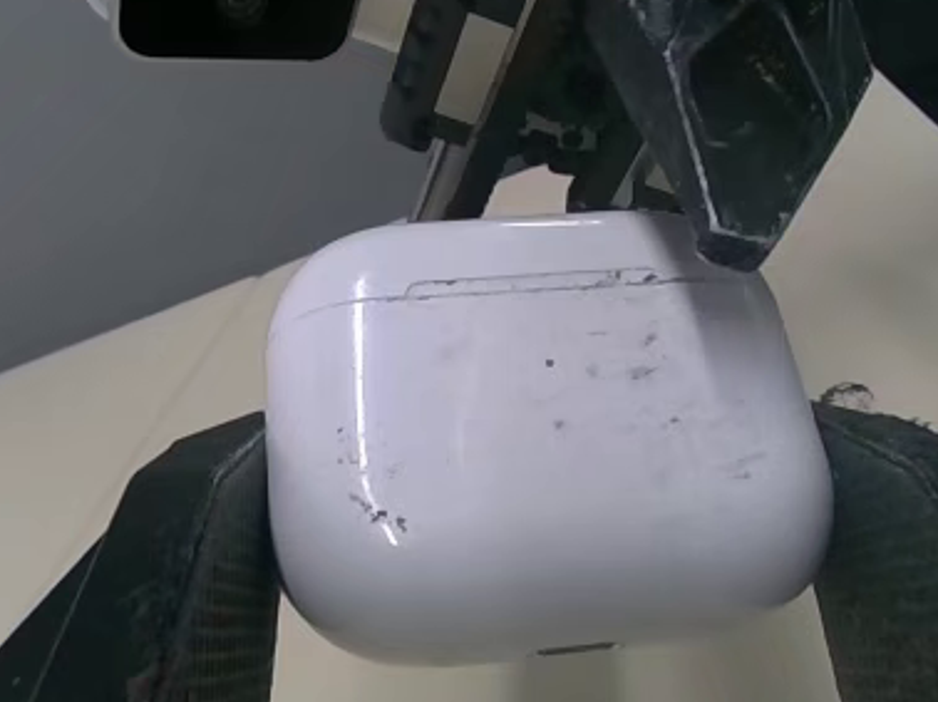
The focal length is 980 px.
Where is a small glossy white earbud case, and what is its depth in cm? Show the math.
Pixel: (547, 440)
Edges: (270, 452), (812, 422)
Size in the image = sqrt((812 - 270)**2 + (452 - 422)**2) = 543 px
Real size ~ 4.9 cm
Depth = focal length * real size / size in the image = 980 * 4.9 / 543 = 8.8 cm
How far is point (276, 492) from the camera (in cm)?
8.6
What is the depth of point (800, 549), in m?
0.08
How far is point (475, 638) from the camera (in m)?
0.08
